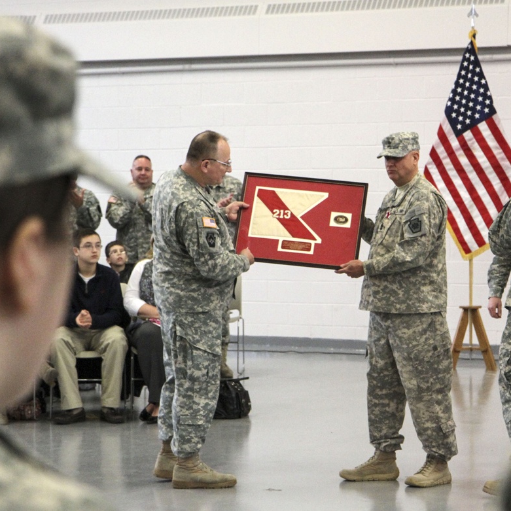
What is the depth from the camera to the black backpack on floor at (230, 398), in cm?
1114.8
